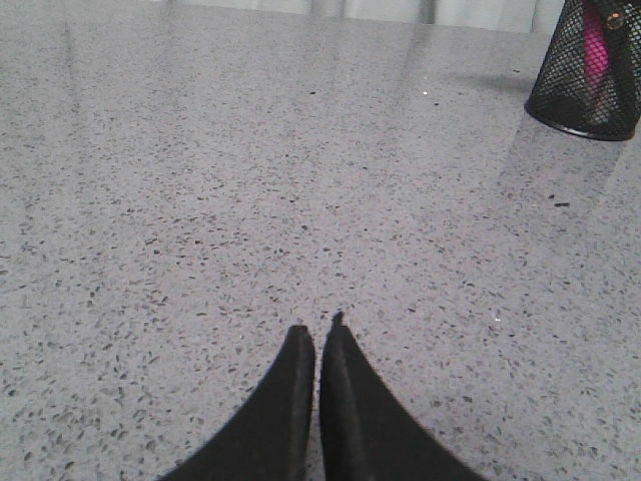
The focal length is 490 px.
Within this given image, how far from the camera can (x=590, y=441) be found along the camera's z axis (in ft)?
0.515

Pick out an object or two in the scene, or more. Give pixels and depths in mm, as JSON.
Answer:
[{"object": "pen", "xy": [600, 41], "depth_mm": 336}, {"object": "bin", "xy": [590, 75], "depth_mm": 346}]

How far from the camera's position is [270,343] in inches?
6.84

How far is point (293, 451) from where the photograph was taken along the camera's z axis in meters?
0.067

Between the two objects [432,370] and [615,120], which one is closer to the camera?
[432,370]

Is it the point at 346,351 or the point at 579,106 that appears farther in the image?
the point at 579,106

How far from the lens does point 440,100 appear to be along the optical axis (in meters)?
0.394

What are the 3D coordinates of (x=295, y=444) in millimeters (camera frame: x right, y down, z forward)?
(-3, 31, 68)

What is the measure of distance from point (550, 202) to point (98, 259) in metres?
0.233

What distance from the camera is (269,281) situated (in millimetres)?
199

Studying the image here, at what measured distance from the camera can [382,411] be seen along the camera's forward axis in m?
0.078

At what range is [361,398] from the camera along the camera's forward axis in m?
0.082

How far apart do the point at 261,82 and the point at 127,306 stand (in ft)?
0.806

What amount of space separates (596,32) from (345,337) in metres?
0.329

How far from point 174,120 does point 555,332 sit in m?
0.240

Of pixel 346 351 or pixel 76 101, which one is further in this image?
pixel 76 101

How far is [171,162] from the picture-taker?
26.7 centimetres

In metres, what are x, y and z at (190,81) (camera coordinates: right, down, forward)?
(-0.096, -0.102, 0.366)
